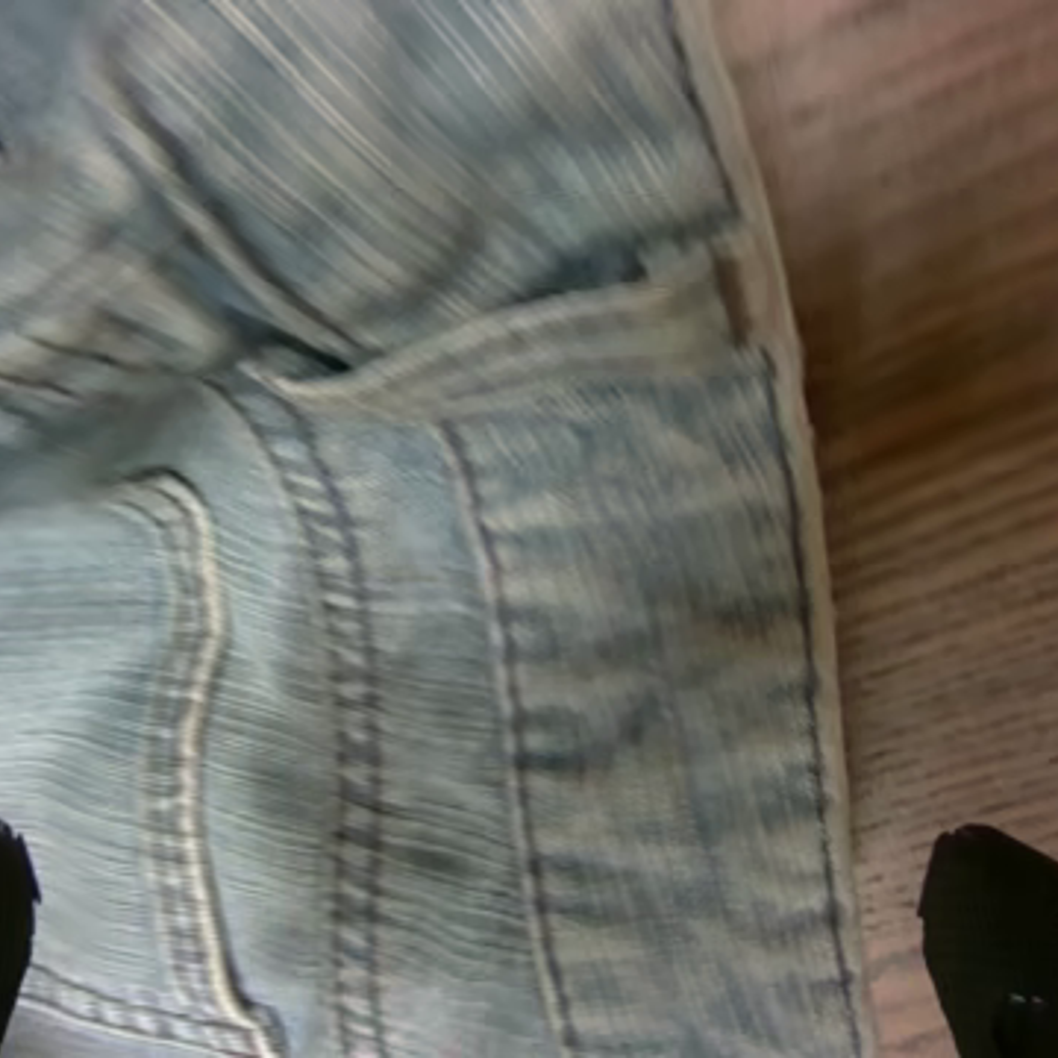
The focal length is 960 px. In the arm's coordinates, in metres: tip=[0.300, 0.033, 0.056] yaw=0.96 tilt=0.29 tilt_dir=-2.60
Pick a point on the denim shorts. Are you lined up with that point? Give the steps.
Denim shorts: at (180, 486)
Spot straight below the gripper: (578, 632)
Error right in the image ~ -0.068 m
Error up in the image ~ 0.019 m
Image right, in the arm's axes = (cos(yaw), sin(yaw)) = (cos(0.96), sin(0.96)) = (0.574, 0.819)
Image up, in the arm's axes = (-sin(yaw), cos(yaw)) = (-0.819, 0.574)
Move = error right * image right + error up * image up = -0.068 * (0.574, 0.819) + 0.019 * (-0.819, 0.574) = (-0.055, -0.045) m
Target = tip + move = (0.300, 0.033) + (-0.055, -0.045) = (0.245, -0.012) m
Distance to move = sqrt((-0.055)**2 + (-0.045)**2) = 0.071 m
Lined up (within 0.02 m)? 0.071 >= 0.02, so no
